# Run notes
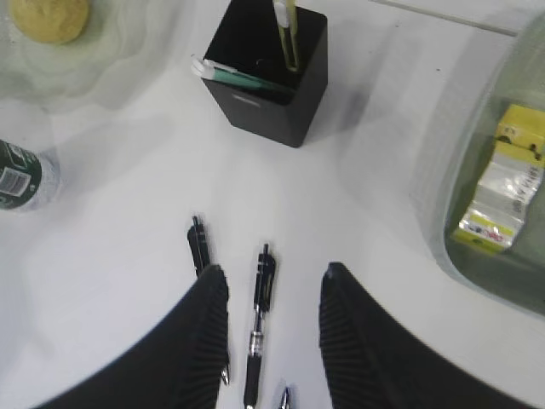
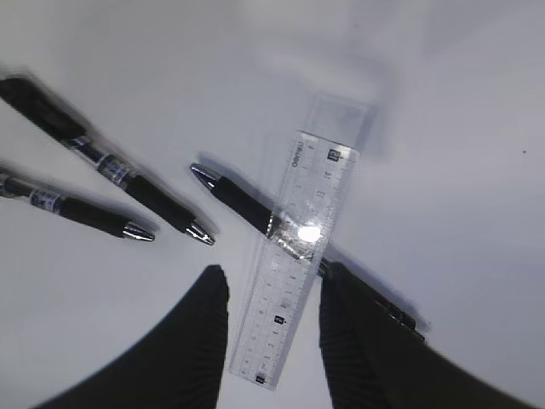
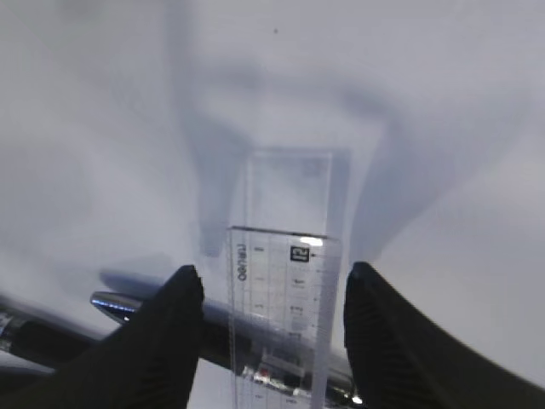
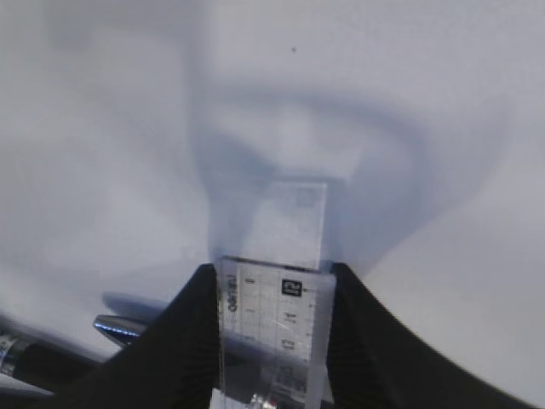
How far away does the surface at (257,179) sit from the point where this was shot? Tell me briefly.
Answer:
Maybe 11.2 centimetres.
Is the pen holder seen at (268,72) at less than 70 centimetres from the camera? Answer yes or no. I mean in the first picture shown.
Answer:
Yes.
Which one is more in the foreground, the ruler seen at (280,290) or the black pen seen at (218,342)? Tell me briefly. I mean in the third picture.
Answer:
Should be the ruler.
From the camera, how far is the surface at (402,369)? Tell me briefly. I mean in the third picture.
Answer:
7.5 centimetres from the camera.
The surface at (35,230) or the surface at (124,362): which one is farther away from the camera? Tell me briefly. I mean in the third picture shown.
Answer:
The farther one is the surface at (35,230).
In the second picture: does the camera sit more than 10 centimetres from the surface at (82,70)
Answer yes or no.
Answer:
Yes.
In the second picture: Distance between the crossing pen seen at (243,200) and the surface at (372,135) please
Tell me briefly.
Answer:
The distance is about 7.0 centimetres.
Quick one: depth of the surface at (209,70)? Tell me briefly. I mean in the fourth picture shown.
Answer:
I'd say 10.1 centimetres.
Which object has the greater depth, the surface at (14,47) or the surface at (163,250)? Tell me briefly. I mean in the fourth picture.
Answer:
That's the surface at (163,250).
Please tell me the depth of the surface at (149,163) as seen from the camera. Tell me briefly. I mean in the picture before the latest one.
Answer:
About 12.0 centimetres from the camera.
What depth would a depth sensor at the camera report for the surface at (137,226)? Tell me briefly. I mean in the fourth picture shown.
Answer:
Close to 12.2 centimetres.
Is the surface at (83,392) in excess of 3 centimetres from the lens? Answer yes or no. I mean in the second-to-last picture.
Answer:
Yes.
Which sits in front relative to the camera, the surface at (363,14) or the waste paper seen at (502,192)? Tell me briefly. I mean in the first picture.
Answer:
Looks like the waste paper seen at (502,192).
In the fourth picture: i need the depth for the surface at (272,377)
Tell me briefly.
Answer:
It's roughly 12.7 centimetres from the lens.
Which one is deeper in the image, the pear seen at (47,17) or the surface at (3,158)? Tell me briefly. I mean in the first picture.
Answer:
The pear seen at (47,17) lies farther out.
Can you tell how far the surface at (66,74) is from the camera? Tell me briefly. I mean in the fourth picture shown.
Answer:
About 10.6 centimetres from the camera.
